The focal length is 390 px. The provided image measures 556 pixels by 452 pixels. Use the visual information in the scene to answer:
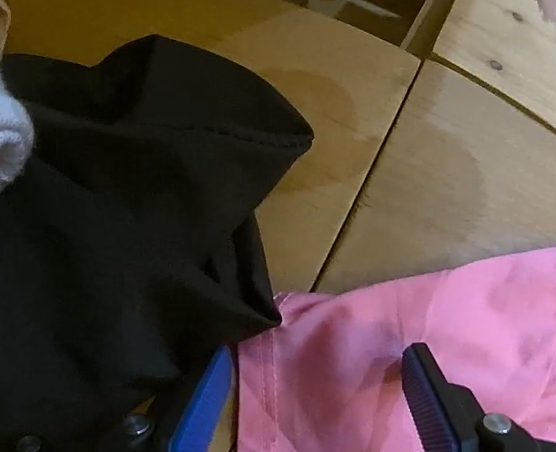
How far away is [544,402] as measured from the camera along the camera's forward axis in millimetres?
108

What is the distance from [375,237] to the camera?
0.428 ft

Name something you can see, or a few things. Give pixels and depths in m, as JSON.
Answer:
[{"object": "pink sleeve", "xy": [438, 333], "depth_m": 0.118}]

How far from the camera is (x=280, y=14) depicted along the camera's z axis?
166mm

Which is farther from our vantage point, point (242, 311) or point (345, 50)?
point (345, 50)

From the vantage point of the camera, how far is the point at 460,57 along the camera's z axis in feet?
0.501

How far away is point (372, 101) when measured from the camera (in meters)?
0.149

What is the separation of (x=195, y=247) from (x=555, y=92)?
17.7 cm

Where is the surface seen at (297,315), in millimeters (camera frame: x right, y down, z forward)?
(6, 29, 123)

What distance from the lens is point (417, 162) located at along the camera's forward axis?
0.457 ft

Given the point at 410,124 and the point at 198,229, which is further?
the point at 410,124

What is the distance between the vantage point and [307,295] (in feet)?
0.408

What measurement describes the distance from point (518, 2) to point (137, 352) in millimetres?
262

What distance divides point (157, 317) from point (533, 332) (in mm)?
129

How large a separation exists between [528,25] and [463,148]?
4.18 inches

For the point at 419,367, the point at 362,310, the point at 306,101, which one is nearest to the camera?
the point at 419,367

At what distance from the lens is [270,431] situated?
115 millimetres

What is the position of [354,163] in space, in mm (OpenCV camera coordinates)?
(28, -23, 140)
